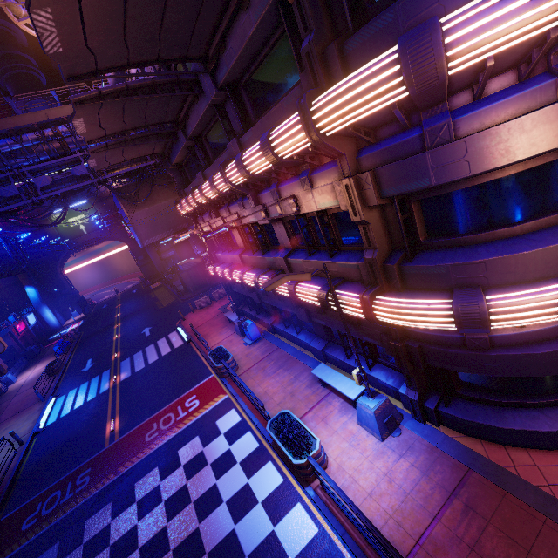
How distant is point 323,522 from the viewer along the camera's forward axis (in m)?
7.44

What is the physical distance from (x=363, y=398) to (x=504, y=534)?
4.06 meters

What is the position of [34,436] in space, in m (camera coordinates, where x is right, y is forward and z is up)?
(-15.37, 17.53, -9.89)

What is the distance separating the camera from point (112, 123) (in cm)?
1097

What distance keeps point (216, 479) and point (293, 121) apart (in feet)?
37.5

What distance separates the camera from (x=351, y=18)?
512 cm

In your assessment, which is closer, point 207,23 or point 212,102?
point 207,23

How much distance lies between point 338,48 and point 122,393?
68.8 ft

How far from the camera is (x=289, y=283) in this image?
34.1 feet

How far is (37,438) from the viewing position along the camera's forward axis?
17266 millimetres

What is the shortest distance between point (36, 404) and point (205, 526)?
2109cm

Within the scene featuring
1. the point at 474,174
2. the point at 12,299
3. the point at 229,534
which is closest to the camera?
the point at 474,174

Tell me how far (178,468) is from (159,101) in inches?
562

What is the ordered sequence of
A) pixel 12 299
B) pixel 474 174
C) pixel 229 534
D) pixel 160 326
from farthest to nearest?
1. pixel 12 299
2. pixel 160 326
3. pixel 229 534
4. pixel 474 174

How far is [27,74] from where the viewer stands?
1727 inches

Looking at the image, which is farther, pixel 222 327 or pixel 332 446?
pixel 222 327

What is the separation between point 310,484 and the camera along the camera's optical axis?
326 inches

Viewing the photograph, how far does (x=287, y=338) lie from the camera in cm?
1609

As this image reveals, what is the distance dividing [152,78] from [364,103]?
7.94 metres

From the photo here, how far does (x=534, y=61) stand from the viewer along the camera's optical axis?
13.9 ft

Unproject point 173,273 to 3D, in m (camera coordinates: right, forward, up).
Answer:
(-19.80, 52.16, 1.06)

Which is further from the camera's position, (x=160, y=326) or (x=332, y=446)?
(x=160, y=326)

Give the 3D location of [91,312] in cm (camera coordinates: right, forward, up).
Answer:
(-3426, 5088, -612)
